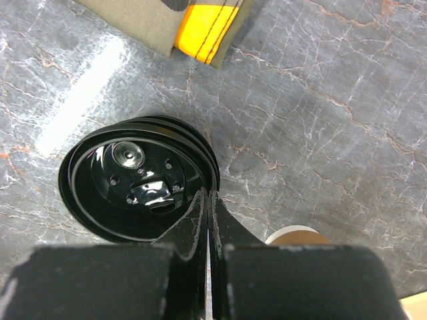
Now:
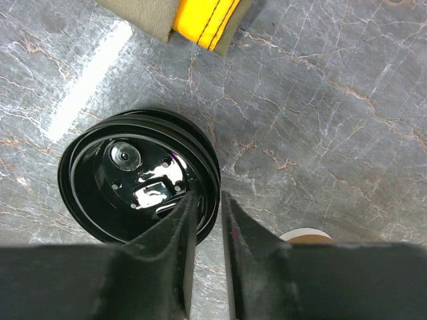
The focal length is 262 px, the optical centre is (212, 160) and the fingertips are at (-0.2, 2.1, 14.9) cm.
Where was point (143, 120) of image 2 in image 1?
[146, 124]
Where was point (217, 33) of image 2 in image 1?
[213, 49]
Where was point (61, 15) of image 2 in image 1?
[74, 34]
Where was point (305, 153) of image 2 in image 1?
[293, 155]
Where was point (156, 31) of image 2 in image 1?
[160, 47]
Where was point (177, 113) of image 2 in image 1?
[178, 119]
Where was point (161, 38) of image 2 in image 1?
[164, 53]
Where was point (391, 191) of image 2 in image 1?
[371, 188]
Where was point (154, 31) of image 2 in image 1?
[158, 48]
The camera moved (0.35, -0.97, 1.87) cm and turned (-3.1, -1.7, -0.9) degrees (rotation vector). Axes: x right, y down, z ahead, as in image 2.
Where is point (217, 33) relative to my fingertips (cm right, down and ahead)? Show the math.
Same point in image 1: (213, 49)
Lens distortion: small
With the camera's turn undone = (213, 49) rotated by (3.1, 1.7, 0.9) degrees = (223, 32)
Shift in x = 223 - 217 = 6 px, too small to triangulate
Estimated depth ≈ 14.0 cm
Right of the camera = (x - centre x) · depth / focal length = (217 - 212) · 14.0 / 262 = 0.3 cm
Down from the camera = (y - centre y) · depth / focal length = (33 - 160) · 14.0 / 262 = -6.8 cm
Offset = (right, down, depth) - fingertips = (0.3, -6.8, 14.0) - (-0.2, 2.1, 14.9) = (0.5, -8.9, -0.9) cm
If I closed now, would that point be between the fingertips? no
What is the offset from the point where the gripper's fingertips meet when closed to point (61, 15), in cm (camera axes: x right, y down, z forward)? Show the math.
Same point in image 1: (74, 34)
Lens distortion: small
With the camera's turn undone = (74, 34) rotated by (3.1, 1.7, 0.9) degrees = (82, 16)
Shift in x = 82 - 61 = 21 px
Pixels from centre = 82 - 212 = -130 px
Depth = (focal length · move right - pixels from centre · move ahead) / shift = (262 · 0.35 - (-130) · 1.87) / 21 = (91.7 - (-243.1)) / 21 = 334.8 / 21 = 15.9 cm
Right of the camera ≈ -9.3 cm
Down from the camera ≈ -8.9 cm
Offset = (right, down, depth) - fingertips = (-9.3, -8.9, 15.9) - (-0.2, 2.1, 14.9) = (-9.1, -11.0, 1.0) cm
If I closed now, would that point be between the fingertips? no
